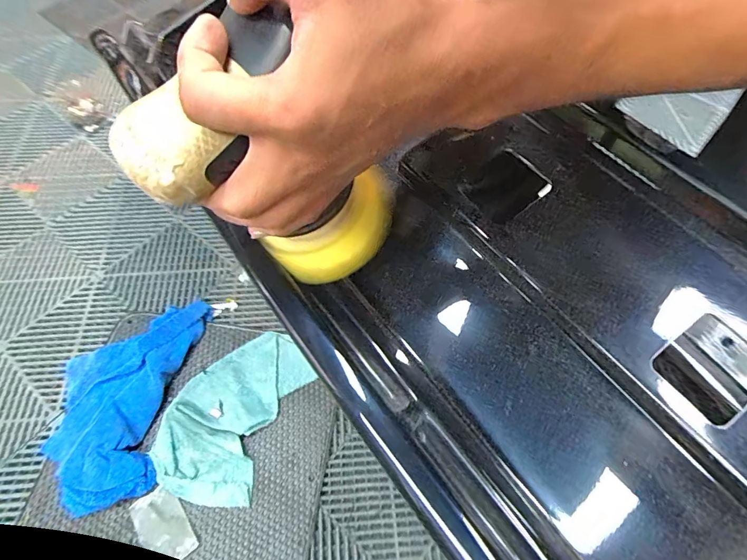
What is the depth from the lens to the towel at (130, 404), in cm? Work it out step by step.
Edge pixels: (166, 310), (99, 511)
Real size across the view ~ 36.1 cm
Size in pixels = sqrt((166 - 99)**2 + (511 - 310)**2) = 212 px
Focal length ~ 410 px
Distance = focal length * real size / size in pixels = 410 * 36.1 / 212 = 69.8 cm
